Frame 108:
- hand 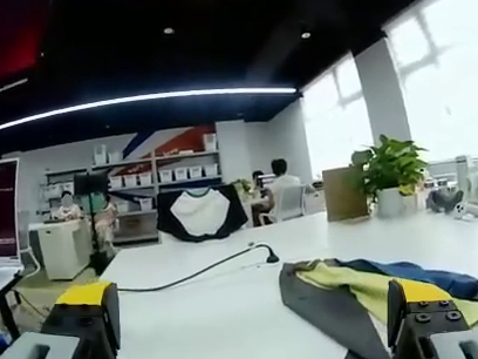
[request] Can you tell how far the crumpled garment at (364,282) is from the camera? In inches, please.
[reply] 14.6 inches
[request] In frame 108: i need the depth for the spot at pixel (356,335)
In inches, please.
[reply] 10.2 inches
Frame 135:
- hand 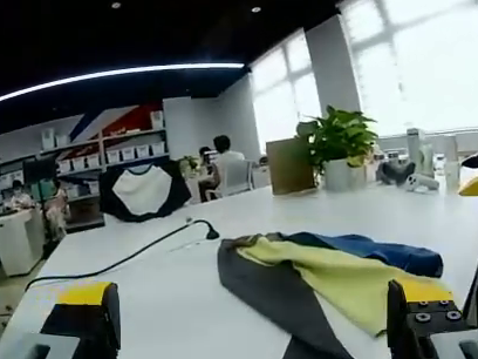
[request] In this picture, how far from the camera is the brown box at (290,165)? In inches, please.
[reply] 44.6 inches
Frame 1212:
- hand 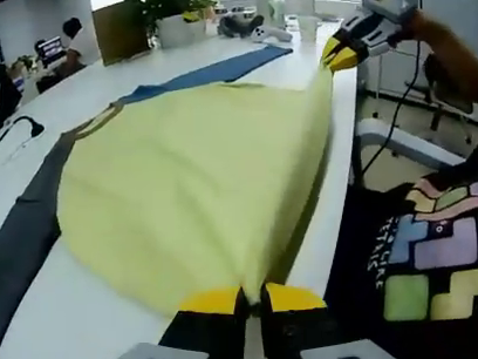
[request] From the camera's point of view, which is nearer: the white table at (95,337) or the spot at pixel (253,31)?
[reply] the white table at (95,337)
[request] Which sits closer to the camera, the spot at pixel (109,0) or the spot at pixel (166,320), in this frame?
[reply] the spot at pixel (166,320)
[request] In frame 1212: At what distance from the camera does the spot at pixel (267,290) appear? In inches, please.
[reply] 4.0 inches
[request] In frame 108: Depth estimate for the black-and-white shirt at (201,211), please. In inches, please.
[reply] 51.0 inches
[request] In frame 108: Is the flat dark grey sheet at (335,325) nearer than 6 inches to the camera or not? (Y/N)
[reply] N
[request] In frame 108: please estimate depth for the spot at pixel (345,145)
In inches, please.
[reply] 139.6 inches
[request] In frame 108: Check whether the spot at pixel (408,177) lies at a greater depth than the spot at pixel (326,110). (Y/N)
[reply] N
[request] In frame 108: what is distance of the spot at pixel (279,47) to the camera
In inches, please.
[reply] 116.3 inches
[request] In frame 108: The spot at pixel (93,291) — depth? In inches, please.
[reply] 3.5 inches
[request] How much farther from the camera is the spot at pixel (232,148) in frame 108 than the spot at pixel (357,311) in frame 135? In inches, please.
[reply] 207.3 inches
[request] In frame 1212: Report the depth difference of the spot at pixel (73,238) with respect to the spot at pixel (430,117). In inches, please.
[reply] -56.0 inches
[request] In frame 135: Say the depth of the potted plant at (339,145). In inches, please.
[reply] 38.3 inches
